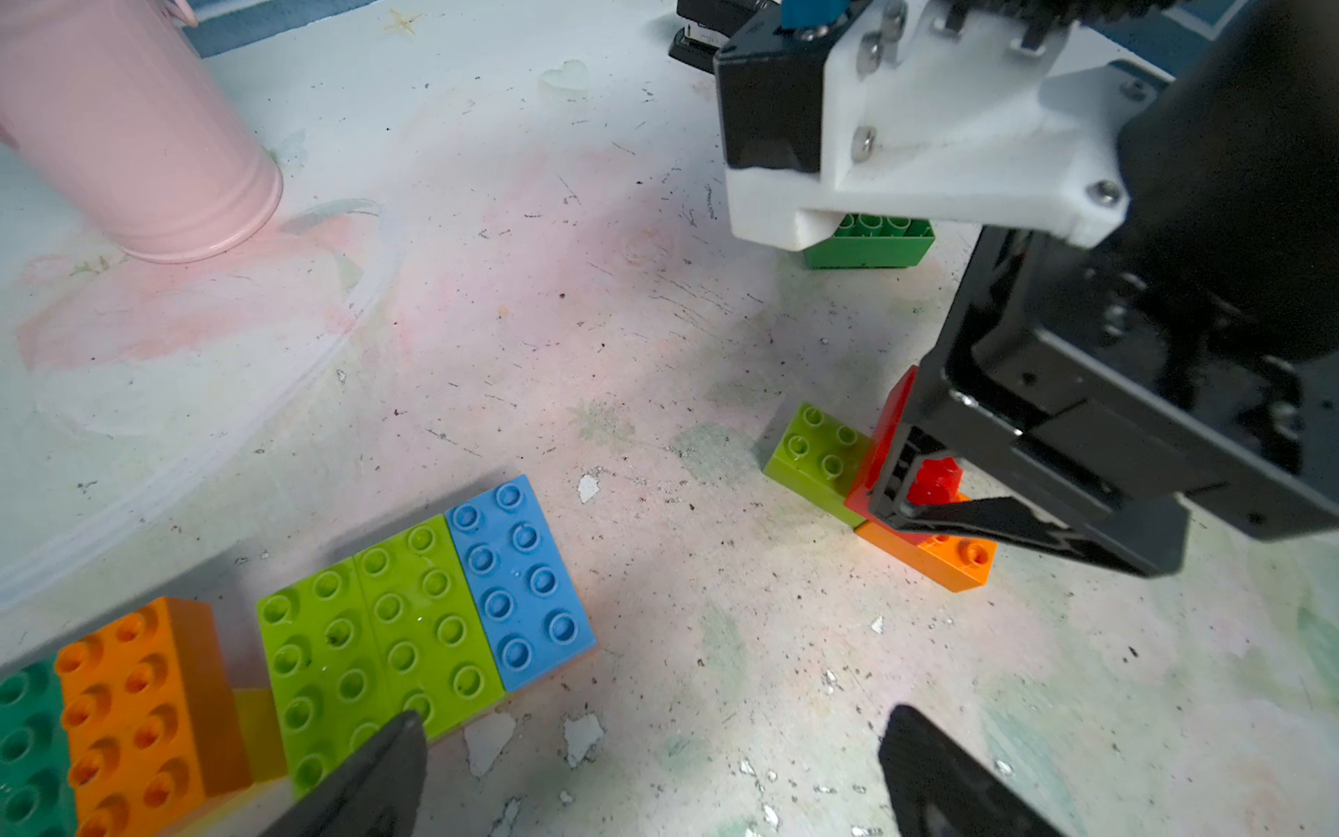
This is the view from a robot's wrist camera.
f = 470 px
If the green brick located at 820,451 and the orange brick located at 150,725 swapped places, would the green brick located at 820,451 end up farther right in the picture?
no

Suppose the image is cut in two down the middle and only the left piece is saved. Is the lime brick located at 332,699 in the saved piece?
yes

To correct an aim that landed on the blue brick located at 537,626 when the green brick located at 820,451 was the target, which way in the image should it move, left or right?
right

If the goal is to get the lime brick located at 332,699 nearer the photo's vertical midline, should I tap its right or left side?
left

